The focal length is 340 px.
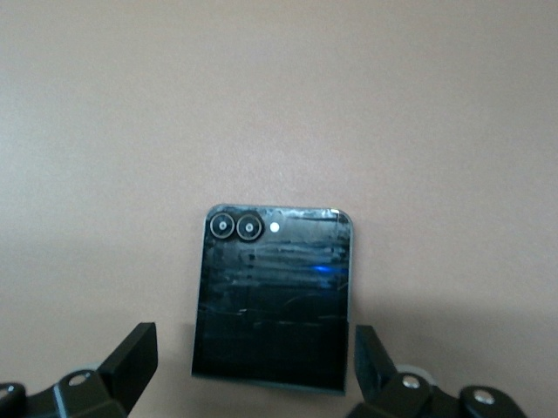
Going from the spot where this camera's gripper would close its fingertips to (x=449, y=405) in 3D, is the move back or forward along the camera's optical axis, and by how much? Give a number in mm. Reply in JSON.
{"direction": "back", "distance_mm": 63}

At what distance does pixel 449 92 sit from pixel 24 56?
0.256m

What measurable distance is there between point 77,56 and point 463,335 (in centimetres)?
26.8

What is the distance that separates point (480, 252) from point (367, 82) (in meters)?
0.103

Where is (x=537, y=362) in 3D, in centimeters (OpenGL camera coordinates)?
(11.6, -6.9, -15.2)

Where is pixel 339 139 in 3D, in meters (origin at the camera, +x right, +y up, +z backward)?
(0.031, 0.037, -0.177)

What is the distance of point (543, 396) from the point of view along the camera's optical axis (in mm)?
150

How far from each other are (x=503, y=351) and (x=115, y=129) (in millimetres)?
234

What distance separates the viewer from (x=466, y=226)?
0.535 ft

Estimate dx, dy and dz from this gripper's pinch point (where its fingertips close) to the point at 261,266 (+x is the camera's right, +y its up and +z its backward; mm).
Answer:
(1, 32, -1)

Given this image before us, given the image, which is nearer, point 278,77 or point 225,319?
point 225,319

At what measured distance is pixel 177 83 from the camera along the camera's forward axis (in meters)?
0.195

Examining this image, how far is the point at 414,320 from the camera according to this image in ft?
0.530

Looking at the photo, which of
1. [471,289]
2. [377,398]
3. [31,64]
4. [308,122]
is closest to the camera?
[377,398]

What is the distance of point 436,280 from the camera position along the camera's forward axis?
0.532ft

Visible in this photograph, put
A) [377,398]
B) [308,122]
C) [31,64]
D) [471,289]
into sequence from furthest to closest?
[31,64], [308,122], [471,289], [377,398]

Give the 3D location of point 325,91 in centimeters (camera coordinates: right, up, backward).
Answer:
(2.4, 6.5, -18.2)

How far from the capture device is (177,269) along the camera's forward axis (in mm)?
182

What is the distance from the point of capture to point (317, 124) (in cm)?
18.0

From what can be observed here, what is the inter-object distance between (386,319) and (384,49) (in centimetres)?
14.1

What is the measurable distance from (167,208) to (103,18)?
130 mm

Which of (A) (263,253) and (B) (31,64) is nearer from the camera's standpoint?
(A) (263,253)

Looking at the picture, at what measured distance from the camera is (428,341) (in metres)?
0.159

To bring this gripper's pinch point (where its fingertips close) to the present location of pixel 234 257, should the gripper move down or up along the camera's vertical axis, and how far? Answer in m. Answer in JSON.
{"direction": "up", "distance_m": 0.037}

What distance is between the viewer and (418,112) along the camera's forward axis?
17.3 cm

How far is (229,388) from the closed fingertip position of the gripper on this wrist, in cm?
3.5

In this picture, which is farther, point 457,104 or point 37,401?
point 457,104
